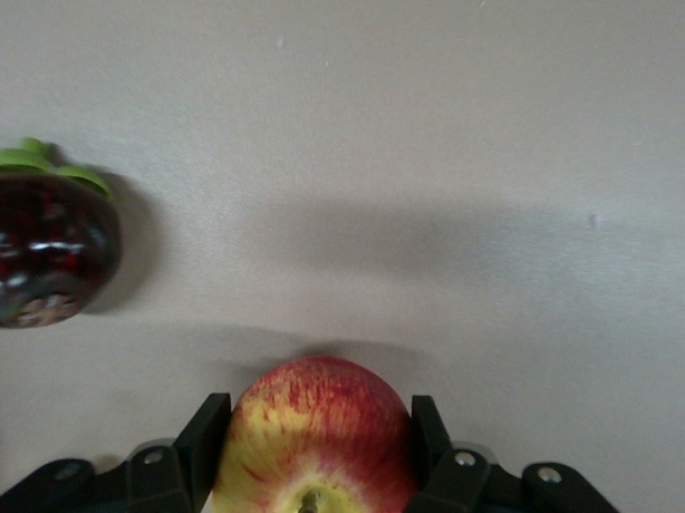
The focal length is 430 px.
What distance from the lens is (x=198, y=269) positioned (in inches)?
7.51

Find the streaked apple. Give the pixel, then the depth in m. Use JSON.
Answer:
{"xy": [316, 438], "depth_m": 0.122}

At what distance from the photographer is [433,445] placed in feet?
0.40

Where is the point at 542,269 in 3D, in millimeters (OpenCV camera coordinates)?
(93, 6, 200)

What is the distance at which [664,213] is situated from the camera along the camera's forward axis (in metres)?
0.20

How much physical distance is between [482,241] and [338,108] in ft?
0.29

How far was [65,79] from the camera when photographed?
180mm

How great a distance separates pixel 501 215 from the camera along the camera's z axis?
197 mm

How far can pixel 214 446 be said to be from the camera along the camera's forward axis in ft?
0.45

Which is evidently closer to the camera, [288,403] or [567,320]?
[288,403]

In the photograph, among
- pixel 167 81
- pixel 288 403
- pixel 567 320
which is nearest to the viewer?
pixel 288 403

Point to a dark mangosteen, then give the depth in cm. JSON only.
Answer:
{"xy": [45, 243], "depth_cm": 14.0}

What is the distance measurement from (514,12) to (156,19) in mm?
153

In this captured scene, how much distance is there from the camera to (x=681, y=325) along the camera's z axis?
8.12 inches

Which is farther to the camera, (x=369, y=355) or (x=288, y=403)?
(x=369, y=355)

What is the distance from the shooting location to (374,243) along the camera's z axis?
0.19 m

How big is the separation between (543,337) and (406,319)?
0.220ft

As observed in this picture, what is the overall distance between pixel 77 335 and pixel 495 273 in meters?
0.19

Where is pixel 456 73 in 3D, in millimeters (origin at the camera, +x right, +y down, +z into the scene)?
(50, -80, 190)
